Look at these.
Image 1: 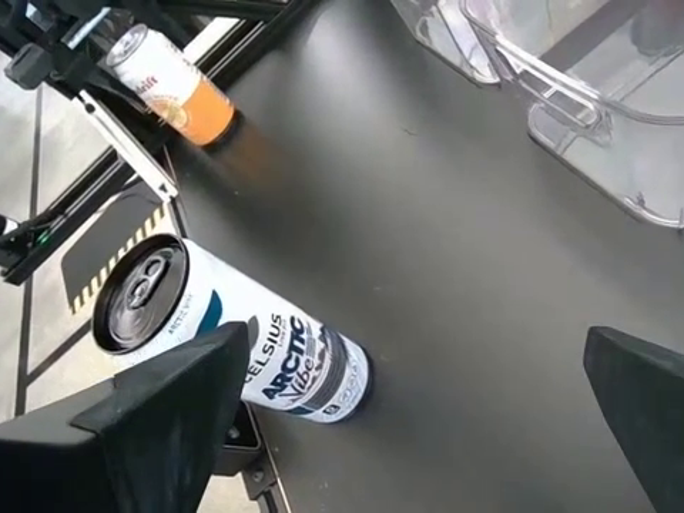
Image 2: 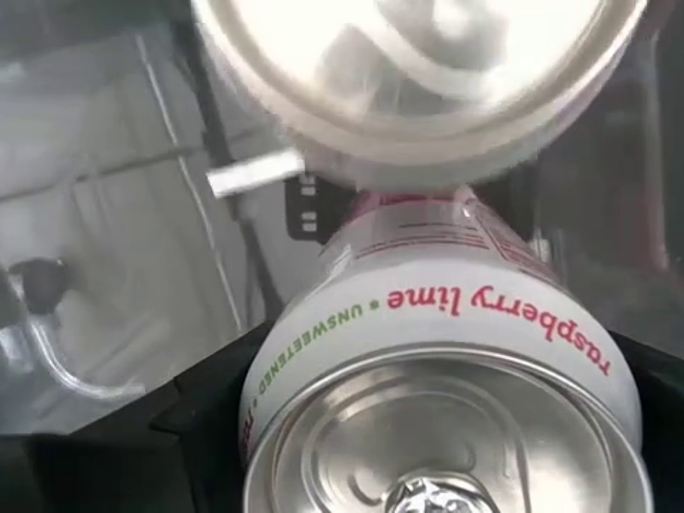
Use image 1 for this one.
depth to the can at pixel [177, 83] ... 0.487 m.
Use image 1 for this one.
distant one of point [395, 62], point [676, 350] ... Point [395, 62].
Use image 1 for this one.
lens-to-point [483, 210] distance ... 0.312 m.
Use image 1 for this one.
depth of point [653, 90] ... 0.281 m.
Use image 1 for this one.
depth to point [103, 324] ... 0.203 m.
